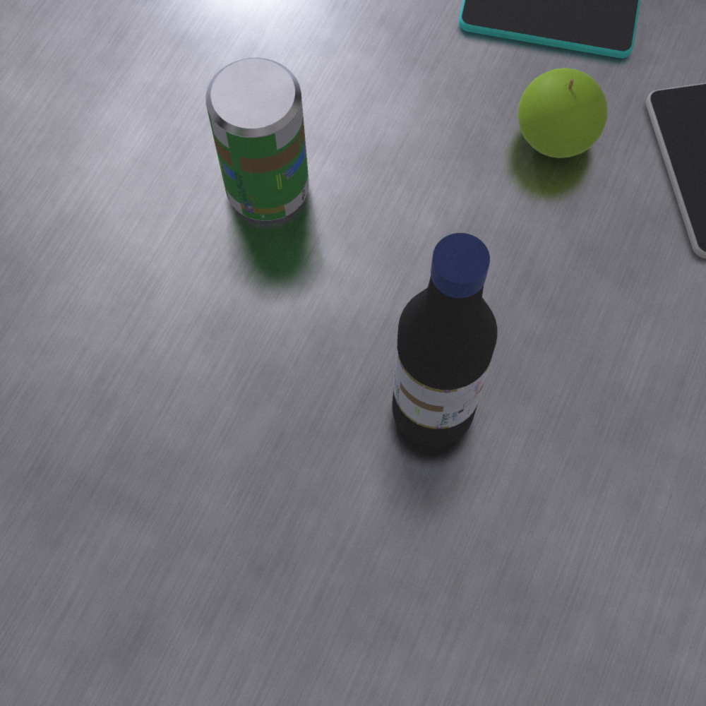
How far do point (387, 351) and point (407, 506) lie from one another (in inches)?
4.66

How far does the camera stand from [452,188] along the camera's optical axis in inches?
32.80

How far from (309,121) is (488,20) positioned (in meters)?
0.178

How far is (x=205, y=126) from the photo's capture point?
2.814ft

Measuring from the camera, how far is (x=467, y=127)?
0.855 m

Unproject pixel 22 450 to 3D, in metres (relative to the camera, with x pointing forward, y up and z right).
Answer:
(0.753, -0.069, -0.236)

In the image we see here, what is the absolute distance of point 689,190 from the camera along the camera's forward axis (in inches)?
32.33

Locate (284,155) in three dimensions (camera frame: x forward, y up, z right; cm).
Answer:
(74.6, 14.0, -4.8)

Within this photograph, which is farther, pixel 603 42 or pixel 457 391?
pixel 603 42

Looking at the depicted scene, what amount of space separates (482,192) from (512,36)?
152 millimetres

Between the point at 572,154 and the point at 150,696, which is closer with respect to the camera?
the point at 150,696

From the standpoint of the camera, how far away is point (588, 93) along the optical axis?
79.3cm

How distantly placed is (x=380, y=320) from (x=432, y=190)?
0.121m

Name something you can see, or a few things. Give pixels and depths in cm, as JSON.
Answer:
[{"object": "can", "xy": [259, 137], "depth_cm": 71.4}]

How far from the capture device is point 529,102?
0.805 m

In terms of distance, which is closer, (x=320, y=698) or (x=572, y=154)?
(x=320, y=698)

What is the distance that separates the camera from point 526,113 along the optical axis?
80.7 cm

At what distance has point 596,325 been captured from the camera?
787mm
